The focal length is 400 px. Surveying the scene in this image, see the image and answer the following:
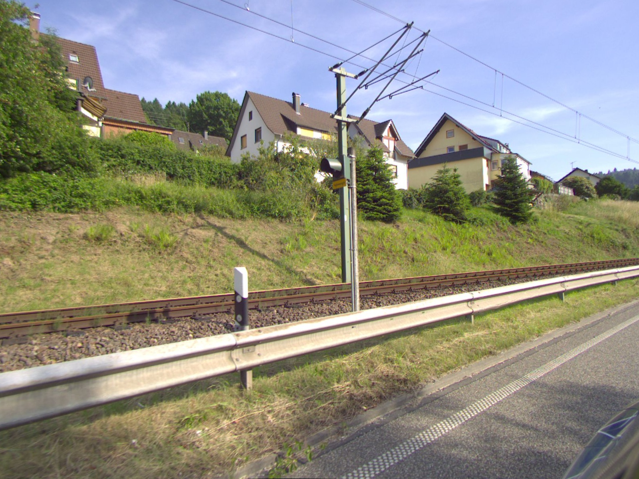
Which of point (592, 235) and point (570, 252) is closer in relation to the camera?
point (570, 252)

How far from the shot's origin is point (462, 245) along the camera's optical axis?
24771mm

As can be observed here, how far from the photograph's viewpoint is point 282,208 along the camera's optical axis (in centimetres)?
1909

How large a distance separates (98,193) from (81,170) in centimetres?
135

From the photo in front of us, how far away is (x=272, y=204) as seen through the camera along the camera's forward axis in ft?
62.3

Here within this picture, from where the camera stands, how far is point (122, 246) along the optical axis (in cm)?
1277

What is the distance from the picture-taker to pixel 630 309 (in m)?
8.83

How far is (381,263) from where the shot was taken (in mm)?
18738

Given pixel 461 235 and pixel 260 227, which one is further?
pixel 461 235

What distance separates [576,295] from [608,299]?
0.85 metres

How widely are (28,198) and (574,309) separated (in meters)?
15.6

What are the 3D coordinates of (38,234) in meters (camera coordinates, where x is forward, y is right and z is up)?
(11.71, -8.69, 0.15)

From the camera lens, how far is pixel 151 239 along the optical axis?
13673 mm

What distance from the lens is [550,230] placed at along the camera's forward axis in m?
34.4

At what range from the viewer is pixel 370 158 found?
24.2 m

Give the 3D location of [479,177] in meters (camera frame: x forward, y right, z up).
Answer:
(54.76, 21.36, 8.00)

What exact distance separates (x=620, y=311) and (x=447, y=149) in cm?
5799

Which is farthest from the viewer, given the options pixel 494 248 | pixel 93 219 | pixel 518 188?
pixel 518 188

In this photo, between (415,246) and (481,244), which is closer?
(415,246)

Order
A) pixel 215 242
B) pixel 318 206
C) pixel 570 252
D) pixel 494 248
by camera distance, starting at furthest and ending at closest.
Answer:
pixel 570 252, pixel 494 248, pixel 318 206, pixel 215 242

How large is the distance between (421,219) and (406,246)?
19.2 feet

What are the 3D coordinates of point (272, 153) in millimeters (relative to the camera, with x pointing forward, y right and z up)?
(19890, -2407, 4212)

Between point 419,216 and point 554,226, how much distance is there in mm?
16535
